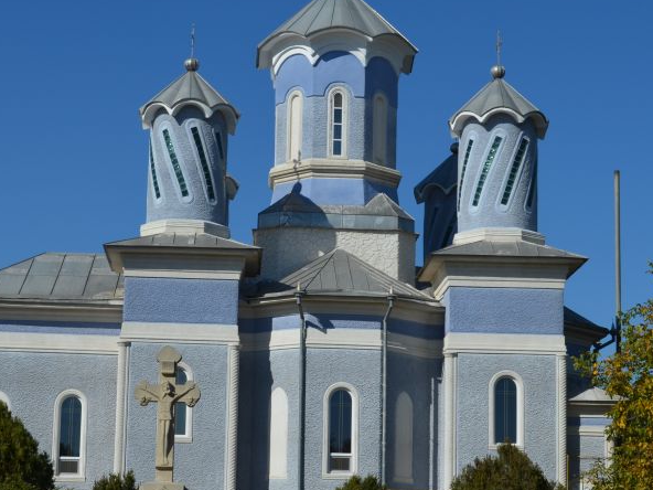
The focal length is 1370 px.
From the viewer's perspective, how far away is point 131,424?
2503cm

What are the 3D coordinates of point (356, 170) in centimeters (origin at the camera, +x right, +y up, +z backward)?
(63, 155, -2865)

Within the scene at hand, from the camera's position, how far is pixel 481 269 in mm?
25851

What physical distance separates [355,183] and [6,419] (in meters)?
9.06

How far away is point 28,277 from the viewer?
28.2 m

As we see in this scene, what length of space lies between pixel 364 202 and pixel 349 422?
5.54 meters

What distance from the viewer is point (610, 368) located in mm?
22868

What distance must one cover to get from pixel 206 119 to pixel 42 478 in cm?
808

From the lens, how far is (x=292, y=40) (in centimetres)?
2965

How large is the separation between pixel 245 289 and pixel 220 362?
2.24 meters

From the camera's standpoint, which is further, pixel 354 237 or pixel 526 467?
pixel 354 237

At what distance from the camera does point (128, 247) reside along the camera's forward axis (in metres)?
25.2

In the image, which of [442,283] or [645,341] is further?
[442,283]

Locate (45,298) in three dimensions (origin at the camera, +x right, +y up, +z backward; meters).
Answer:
(-5.56, -1.06, -27.00)

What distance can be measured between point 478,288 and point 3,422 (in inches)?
356

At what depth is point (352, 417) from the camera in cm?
2488

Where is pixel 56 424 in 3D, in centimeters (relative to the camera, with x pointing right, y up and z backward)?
(-526, -349, -2648)

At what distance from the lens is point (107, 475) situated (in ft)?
80.8

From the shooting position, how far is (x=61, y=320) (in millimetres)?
26934

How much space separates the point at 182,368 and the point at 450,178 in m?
9.65

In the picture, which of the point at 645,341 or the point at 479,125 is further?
the point at 479,125
